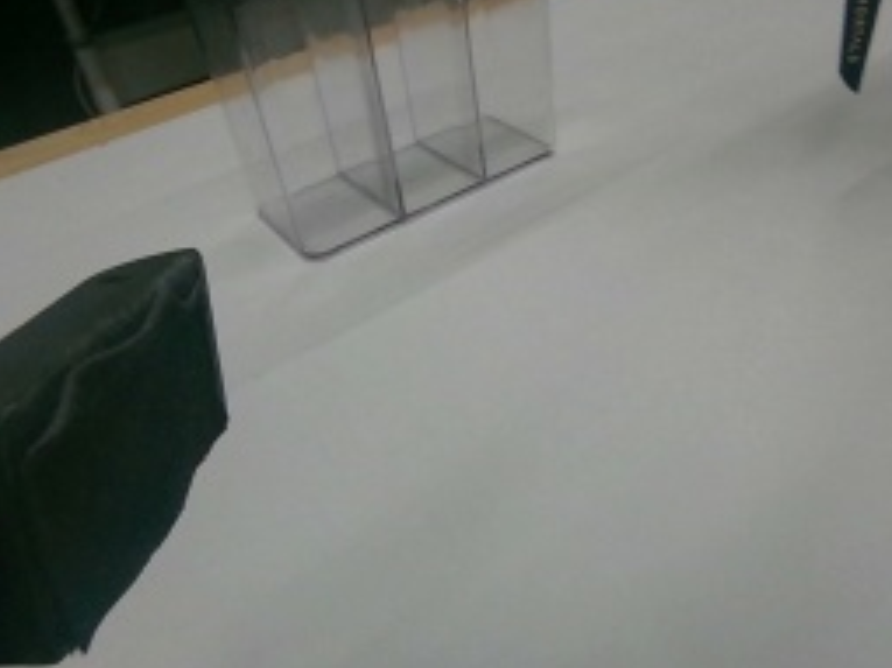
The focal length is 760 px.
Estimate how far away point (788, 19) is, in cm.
47.1
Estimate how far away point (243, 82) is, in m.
0.258
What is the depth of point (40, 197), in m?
0.367
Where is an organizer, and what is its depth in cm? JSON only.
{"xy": [372, 19], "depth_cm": 26.3}
